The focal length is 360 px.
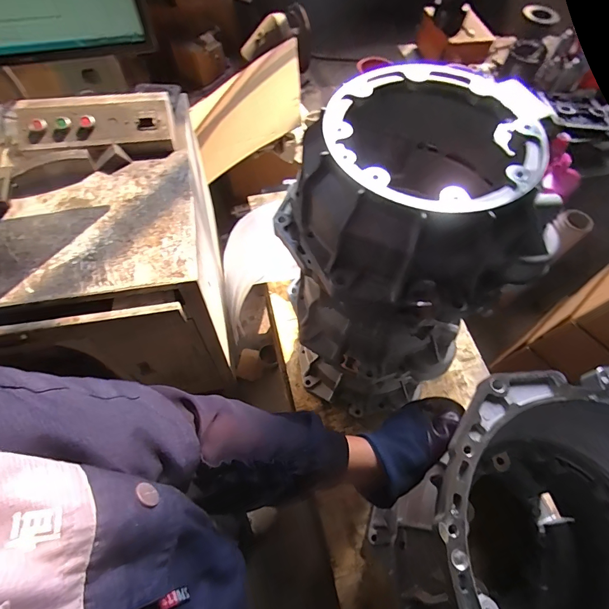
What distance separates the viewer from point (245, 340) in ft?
4.70

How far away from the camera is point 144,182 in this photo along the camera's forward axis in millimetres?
802

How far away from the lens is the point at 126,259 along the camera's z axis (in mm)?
703

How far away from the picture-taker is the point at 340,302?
46.5cm

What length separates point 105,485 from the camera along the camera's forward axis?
0.20 m

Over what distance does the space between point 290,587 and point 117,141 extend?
1.16 metres

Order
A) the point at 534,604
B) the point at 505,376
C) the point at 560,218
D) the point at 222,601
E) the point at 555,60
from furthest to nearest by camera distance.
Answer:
the point at 555,60
the point at 560,218
the point at 534,604
the point at 505,376
the point at 222,601

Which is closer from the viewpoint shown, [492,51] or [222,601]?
[222,601]

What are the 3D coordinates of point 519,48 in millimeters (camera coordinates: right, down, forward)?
(723, -863, 1223)

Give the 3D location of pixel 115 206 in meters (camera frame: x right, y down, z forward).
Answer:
(-0.398, -0.207, 0.763)

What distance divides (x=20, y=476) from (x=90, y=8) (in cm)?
84.4

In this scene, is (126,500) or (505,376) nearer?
(126,500)

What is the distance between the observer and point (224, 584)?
0.844ft

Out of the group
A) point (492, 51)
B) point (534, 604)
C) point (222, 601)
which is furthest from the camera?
point (492, 51)

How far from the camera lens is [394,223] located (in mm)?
376

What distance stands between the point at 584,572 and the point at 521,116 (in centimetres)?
68.5

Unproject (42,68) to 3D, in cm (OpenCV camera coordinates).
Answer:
(-91.6, -82.6, 126.9)

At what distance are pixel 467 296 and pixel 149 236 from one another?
23.71 inches

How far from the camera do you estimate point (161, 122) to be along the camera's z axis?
0.81m

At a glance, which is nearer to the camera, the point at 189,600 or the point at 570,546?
the point at 189,600

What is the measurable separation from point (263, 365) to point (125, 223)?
33.15 inches

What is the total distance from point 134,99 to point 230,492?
860 mm

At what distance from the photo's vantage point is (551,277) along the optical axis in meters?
1.59
